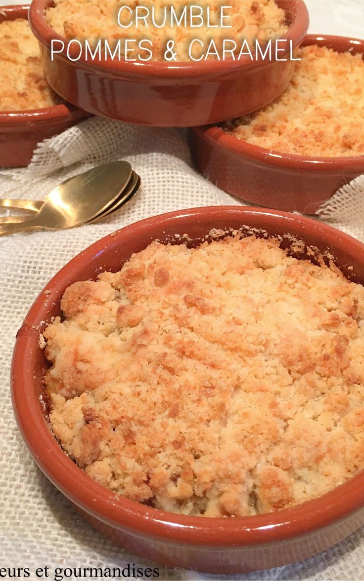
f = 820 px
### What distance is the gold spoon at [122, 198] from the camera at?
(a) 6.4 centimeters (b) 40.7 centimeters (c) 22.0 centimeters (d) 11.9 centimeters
(b) 40.7 centimeters

